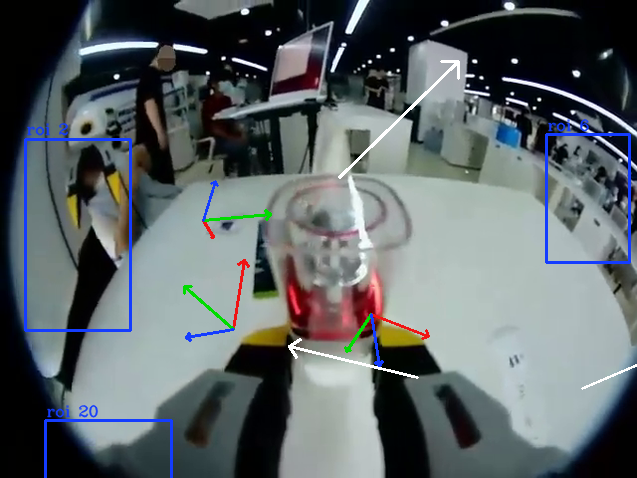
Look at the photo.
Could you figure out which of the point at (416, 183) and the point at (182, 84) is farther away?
point at (182, 84)
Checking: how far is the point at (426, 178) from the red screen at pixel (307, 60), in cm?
49.6
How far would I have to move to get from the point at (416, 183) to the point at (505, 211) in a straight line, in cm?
25.3
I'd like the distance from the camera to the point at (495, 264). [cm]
25.3
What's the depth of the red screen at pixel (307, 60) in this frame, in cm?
46.0
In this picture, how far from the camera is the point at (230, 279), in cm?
23.9
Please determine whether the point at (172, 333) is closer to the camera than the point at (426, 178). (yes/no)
Yes.
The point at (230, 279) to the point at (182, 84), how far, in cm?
563.7
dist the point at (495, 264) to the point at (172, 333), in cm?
45.4
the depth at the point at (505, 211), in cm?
38.9
